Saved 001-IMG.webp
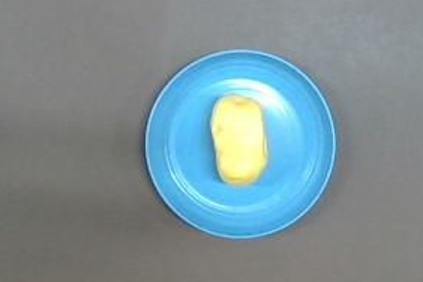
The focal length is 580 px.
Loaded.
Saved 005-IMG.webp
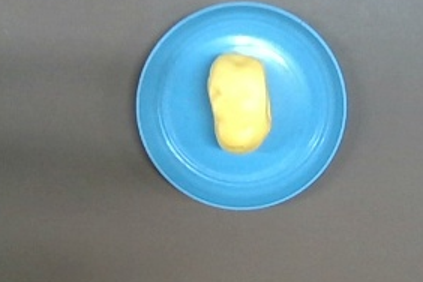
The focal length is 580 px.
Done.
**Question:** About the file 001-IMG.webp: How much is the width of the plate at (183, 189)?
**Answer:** Roughly 19.9 cm.

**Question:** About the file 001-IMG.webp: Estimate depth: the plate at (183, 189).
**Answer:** The depth is 61.9 cm.

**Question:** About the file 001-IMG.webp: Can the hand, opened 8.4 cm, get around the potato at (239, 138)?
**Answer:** yep

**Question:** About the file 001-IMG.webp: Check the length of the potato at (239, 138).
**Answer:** close to 8.9 cm

